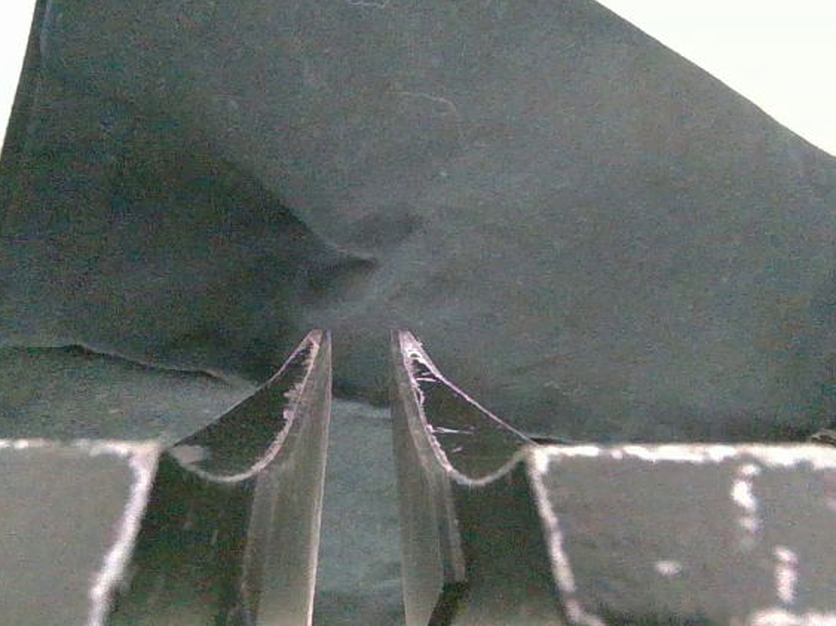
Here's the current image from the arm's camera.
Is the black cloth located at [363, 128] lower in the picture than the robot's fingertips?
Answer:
No.
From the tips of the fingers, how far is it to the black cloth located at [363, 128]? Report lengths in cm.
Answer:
Distance is 5.6 cm.
